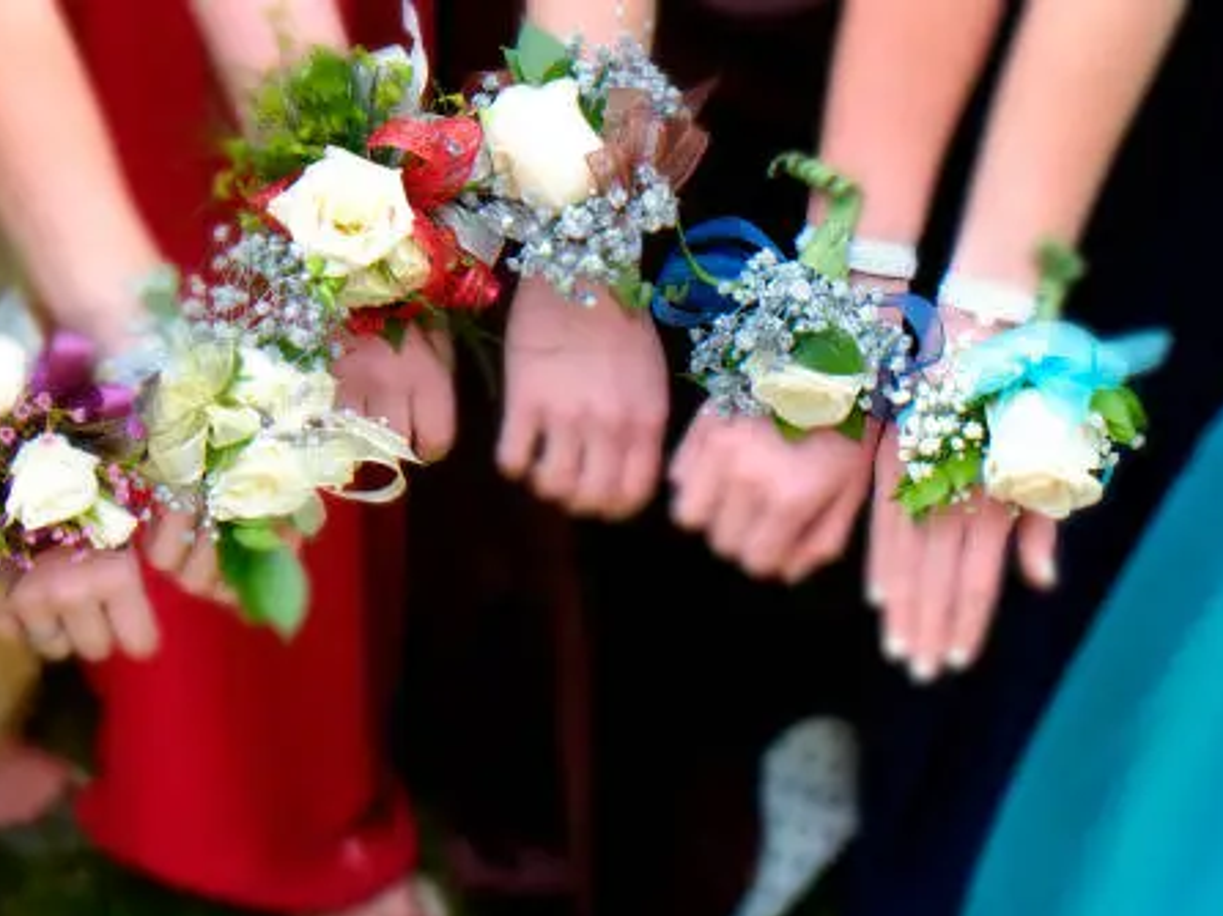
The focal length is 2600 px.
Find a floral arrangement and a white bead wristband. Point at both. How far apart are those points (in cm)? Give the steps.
Floral arrangement: at (256, 423), depth: about 109.0 cm
White bead wristband: at (873, 256), depth: about 114.1 cm
Gap in the image plane: about 27.8 cm
Depth gap = 114.1 - 109.0 = 5.1 cm
Distance = sqrt(gap in the image plane^2 + depth gap^2) = sqrt(27.8^2 + 5.1^2) = 28.3 cm
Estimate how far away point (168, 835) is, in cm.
146.7
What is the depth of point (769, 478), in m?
1.165
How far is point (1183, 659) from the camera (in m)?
1.226
